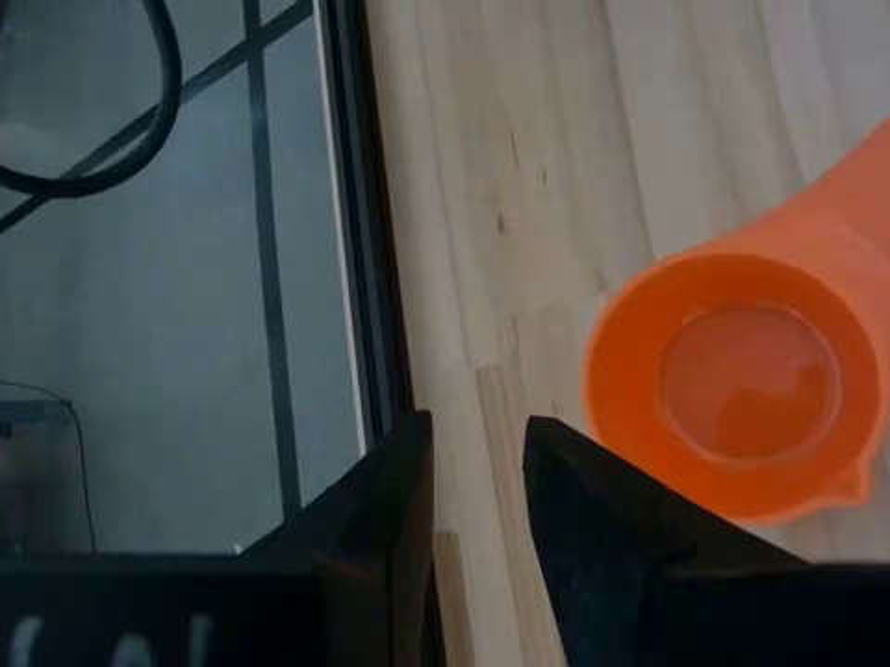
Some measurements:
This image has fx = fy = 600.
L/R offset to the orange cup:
106 millimeters to the right.
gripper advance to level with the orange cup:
112 millimeters.
